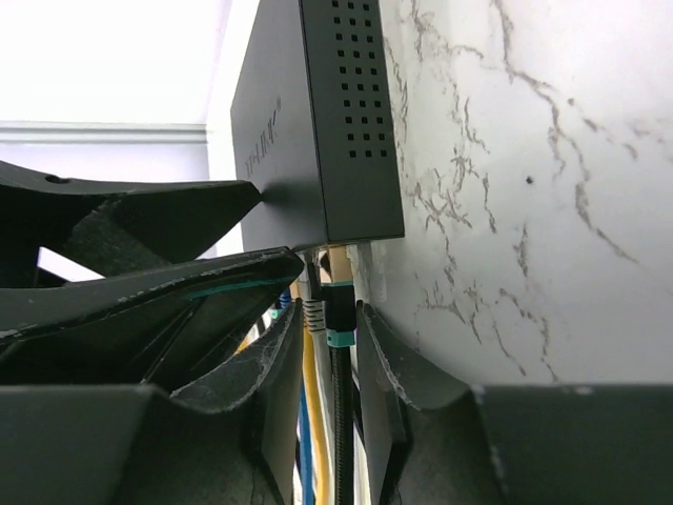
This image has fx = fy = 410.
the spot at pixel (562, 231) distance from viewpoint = 2.9 inches
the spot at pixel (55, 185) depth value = 6.3 inches
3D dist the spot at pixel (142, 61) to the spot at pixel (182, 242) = 16.5 inches
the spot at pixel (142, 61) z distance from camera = 19.6 inches
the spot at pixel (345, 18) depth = 4.8 inches
